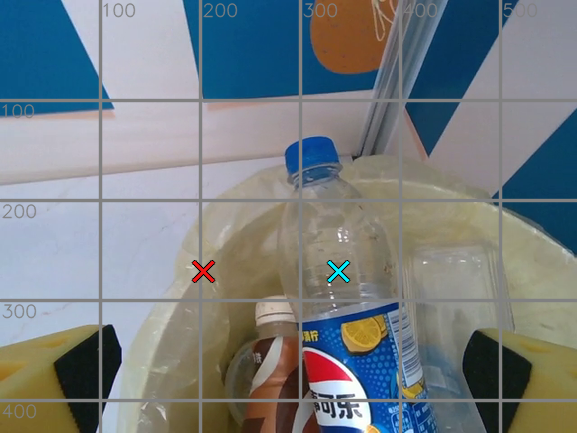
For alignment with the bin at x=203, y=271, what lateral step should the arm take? 4.6 centimeters left
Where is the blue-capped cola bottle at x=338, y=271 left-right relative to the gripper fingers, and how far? 2.3 centimeters right
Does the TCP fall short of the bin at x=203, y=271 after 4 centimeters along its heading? Yes
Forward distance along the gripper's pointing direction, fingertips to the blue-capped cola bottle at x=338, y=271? Approximately 7.1 centimeters
